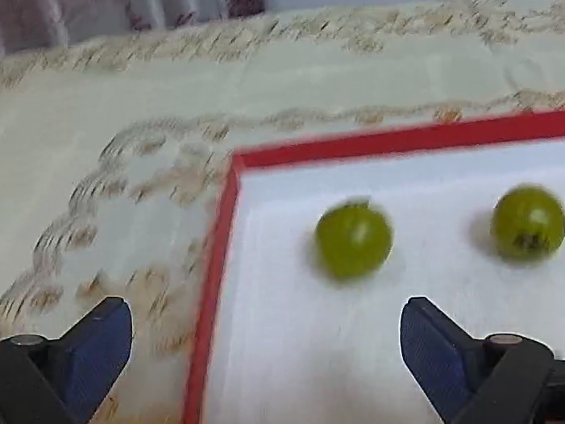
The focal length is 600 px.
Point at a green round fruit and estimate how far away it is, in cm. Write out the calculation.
Location: (355, 237)
Edges: (318, 251), (390, 227)
Size in the image = √((390 − 318)² + (251 − 227)²) = 76 px
Actual size ≈ 3.3 cm
Depth = focal length × actual size ÷ size in the image = 600 × 3.3 ÷ 76 = 26.1 cm
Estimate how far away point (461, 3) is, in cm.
58.1
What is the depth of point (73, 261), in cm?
31.5
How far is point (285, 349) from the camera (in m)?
0.239
